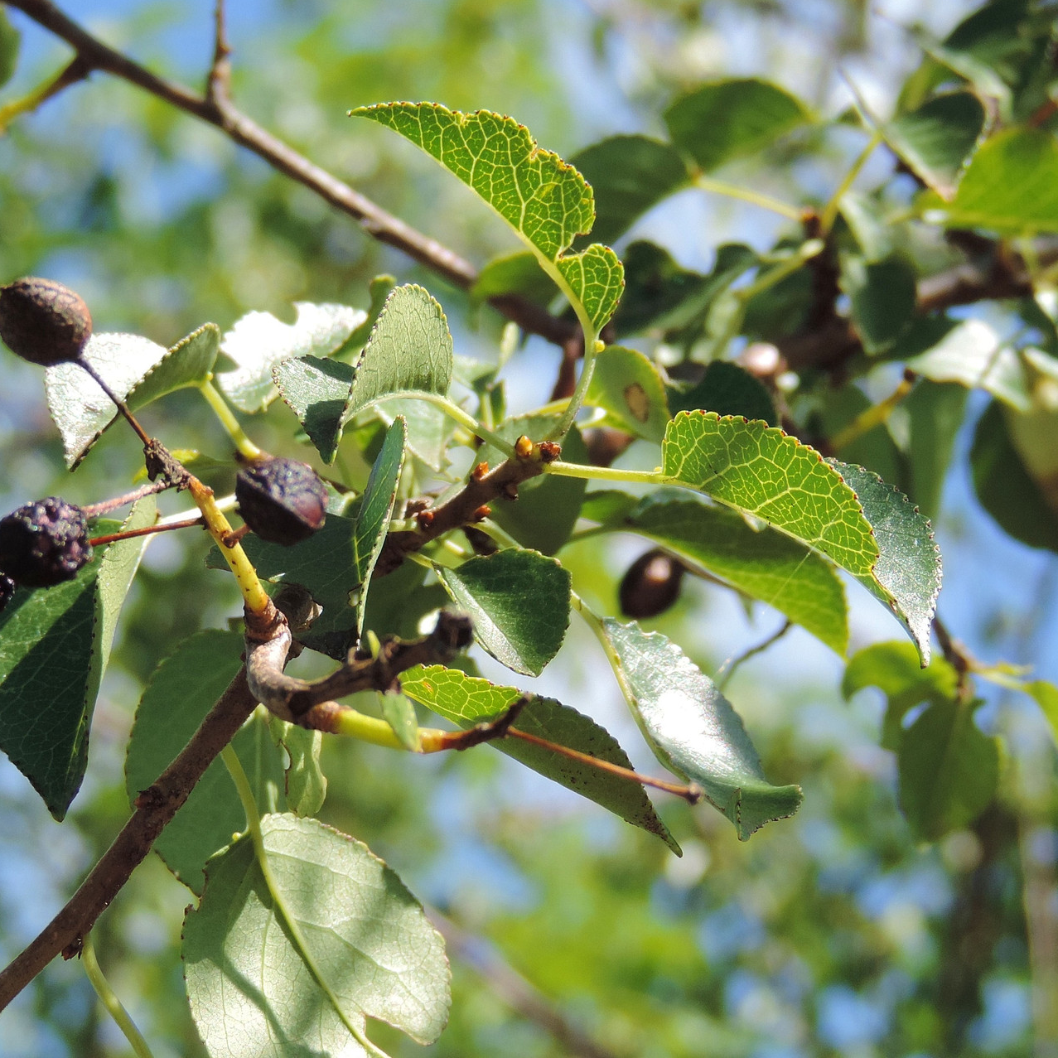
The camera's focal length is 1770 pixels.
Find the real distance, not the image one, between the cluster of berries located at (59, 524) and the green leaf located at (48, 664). distance from the cluster of berries located at (59, 524) to the green leaf located at (48, 664) is roughly 2.1 cm
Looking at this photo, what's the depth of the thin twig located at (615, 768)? As far as I can tell, the thin twig located at (615, 768) is 13.3 cm from the camera.
